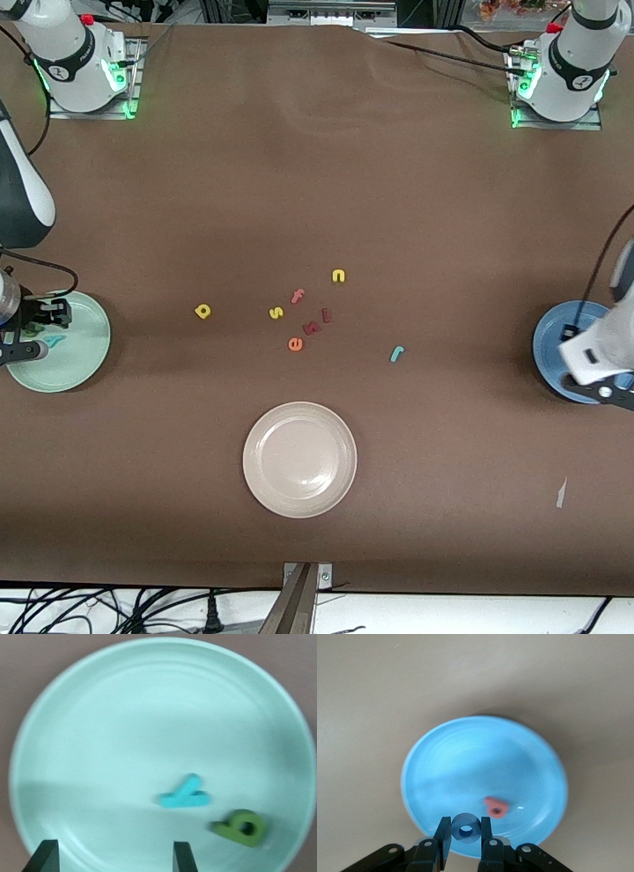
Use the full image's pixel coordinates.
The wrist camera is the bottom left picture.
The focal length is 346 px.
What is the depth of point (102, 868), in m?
0.254
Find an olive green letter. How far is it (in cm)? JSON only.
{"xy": [242, 826], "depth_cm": 24.7}
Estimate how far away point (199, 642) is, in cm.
20.3
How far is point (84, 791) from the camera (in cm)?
24.4
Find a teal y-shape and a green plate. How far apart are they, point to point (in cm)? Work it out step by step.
Teal y-shape: at (184, 796), depth ≈ 24.1 cm
Green plate: at (147, 706), depth ≈ 23.0 cm
Offset in the image plane ≈ 6.7 cm
Depth offset = 24.1 − 23.0 = 1.1 cm
Total distance = √(offset in the image plane² + depth offset²) = √(6.7² + 1.1²) = 6.8 cm
